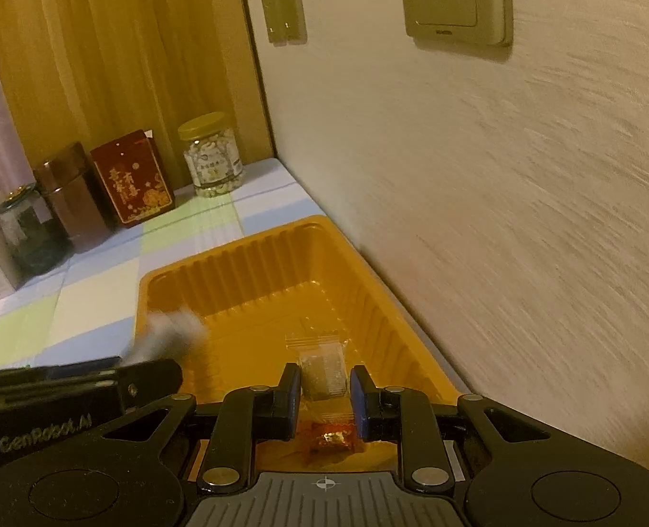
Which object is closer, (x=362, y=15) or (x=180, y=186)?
(x=362, y=15)

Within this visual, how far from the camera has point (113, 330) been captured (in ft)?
1.288

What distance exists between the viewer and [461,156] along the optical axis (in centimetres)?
19.9

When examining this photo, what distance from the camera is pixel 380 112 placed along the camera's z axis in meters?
0.273

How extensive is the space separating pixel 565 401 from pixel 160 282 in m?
0.372

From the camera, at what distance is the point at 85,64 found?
1.576 ft

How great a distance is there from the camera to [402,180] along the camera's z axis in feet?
0.923

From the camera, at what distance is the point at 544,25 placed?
10.5cm

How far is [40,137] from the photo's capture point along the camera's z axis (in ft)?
1.670

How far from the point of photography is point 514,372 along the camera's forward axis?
0.209m

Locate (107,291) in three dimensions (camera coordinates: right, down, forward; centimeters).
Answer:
(-32.5, 3.6, 46.4)

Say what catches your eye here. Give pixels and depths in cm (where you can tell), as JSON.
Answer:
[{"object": "small clear sachet", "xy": [321, 367]}, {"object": "red candy", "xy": [332, 440], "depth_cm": 23.3}]

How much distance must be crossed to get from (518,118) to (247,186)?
1.800 ft

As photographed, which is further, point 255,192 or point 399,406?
point 255,192

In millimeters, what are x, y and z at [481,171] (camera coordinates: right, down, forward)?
(90, -54, 187)

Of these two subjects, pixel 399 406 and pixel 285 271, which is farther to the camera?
pixel 285 271

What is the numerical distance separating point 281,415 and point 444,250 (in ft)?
0.659

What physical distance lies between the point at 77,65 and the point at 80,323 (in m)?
0.477
